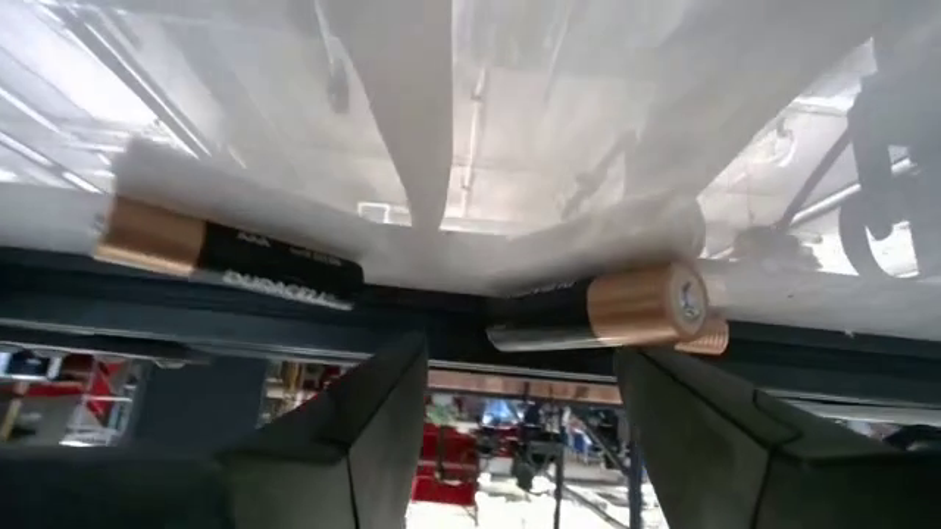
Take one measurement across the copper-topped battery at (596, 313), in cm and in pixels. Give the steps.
Real size: about 1.3 cm
Endpoints: (591, 278), (602, 345)
Apparent size = sqrt((602 - 591)^2 + (345 - 278)^2) = 68 px
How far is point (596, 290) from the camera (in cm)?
8.8
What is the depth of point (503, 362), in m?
0.12
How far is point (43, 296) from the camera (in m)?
0.12
